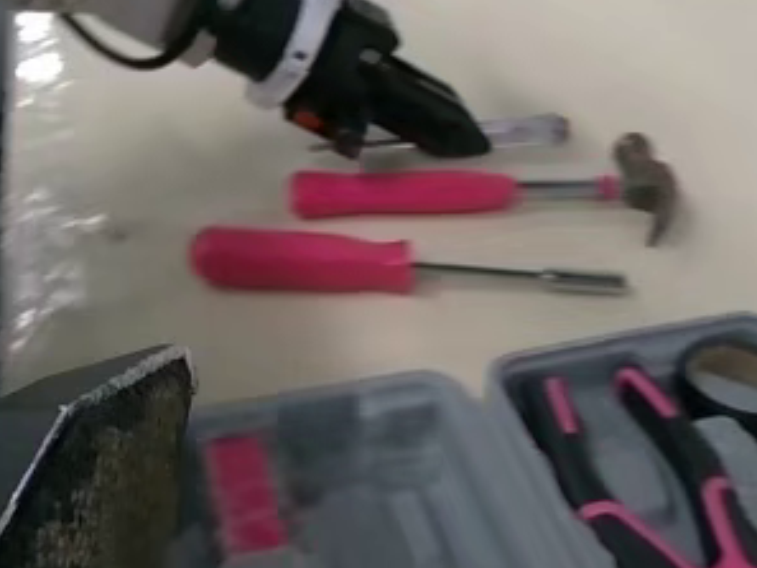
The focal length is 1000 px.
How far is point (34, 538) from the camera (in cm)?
6.5
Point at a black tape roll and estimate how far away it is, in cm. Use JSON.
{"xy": [727, 378], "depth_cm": 35.3}
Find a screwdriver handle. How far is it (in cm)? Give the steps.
Pixel: (319, 194)
Opposite edges: (291, 194), (518, 194)
Apparent size = 518 - 291 = 227 px
Real size ~ 10.0 cm
Depth = focal length * real size / apparent size = 1000 * 10.0 / 227 = 44.1 cm
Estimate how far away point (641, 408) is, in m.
0.333
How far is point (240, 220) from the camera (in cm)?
43.0
